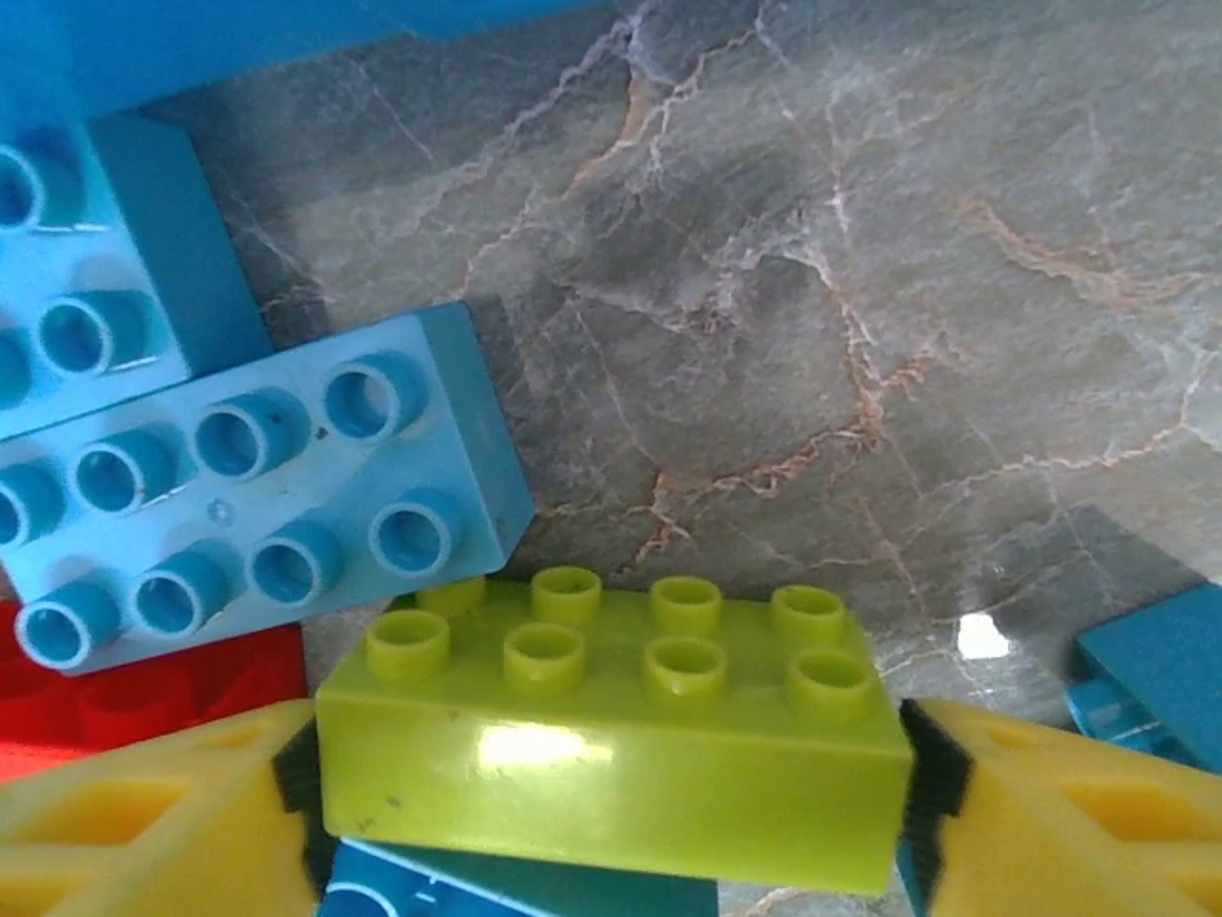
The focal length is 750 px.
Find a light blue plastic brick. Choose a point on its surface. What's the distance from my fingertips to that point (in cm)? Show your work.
Where the fingertips would meet: pixel (621, 733), depth ≈ 9.3 cm
Light blue plastic brick: pixel (337, 472), depth ≈ 8.7 cm
Forward = object depth − fingertip depth = 8.7 − 9.3 = -0.6 cm
Right of the fingertips ≈ -3.3 cm
Down from the fingertips ≈ -3.3 cm
Straight-line distance = √(forward² + right² + down²) = √((-0.6)² + (-3.3)² + (-3.3)²) = 4.7 cm
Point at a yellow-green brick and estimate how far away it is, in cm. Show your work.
Location: (684, 730)
Edge pixels: (322, 687), (909, 747)
Size in the image = √((909 − 322)² + (747 − 687)²) = 590 px
Real size ≈ 6.1 cm
Depth = focal length × real size / size in the image = 750 × 6.1 / 590 = 7.8 cm
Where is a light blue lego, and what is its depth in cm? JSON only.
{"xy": [384, 879], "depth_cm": 9.8}
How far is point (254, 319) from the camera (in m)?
0.10
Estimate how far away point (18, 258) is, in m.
0.08
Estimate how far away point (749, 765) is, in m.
0.08
